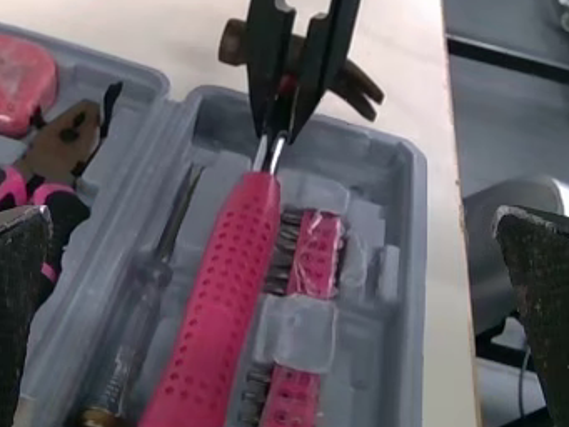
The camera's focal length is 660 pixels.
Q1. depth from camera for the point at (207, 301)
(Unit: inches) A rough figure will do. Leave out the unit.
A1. 9

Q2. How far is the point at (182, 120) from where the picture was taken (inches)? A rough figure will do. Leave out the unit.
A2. 12

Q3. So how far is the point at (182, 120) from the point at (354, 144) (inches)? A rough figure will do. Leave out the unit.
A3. 3

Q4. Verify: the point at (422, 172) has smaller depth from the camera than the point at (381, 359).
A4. no

